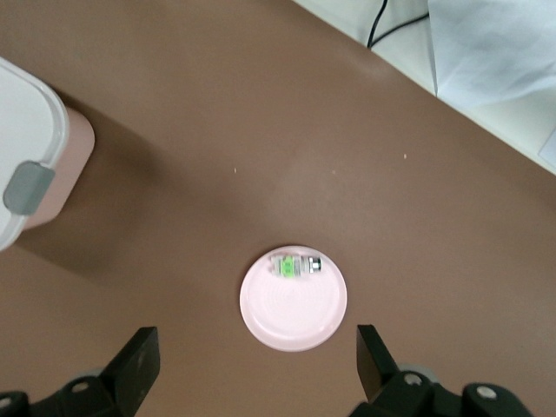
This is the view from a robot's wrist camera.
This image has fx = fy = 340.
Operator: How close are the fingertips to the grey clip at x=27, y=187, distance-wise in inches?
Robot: 15.0
